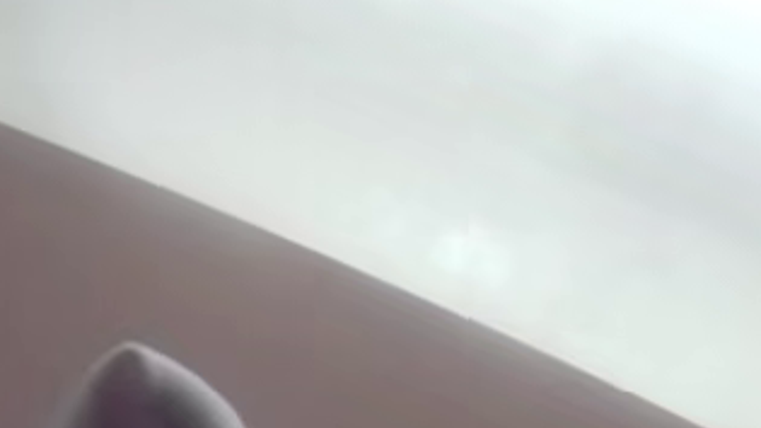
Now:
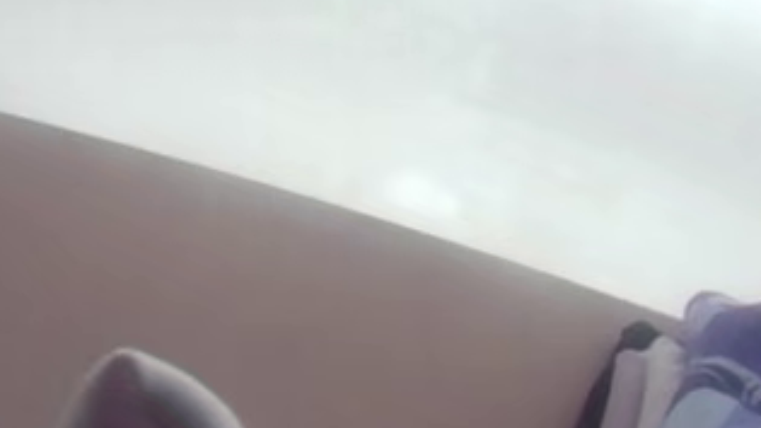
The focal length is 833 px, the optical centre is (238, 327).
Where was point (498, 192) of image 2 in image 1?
[619, 312]
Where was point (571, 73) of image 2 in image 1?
[716, 204]
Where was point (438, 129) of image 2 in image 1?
[569, 242]
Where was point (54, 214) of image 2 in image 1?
[167, 293]
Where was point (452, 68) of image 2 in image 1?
[595, 183]
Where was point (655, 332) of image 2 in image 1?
out of view
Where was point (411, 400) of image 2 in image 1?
out of view
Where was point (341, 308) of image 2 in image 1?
out of view
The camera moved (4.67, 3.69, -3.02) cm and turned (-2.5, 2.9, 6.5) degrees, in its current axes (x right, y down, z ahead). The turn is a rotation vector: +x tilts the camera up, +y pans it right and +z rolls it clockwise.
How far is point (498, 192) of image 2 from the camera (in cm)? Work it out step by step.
Same point in image 1: (619, 312)
Lens distortion: too large to triangulate
Depth: about 59.7 cm
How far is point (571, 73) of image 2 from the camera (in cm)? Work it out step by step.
Same point in image 1: (716, 204)
Lens distortion: too large to triangulate
Depth: about 49.7 cm
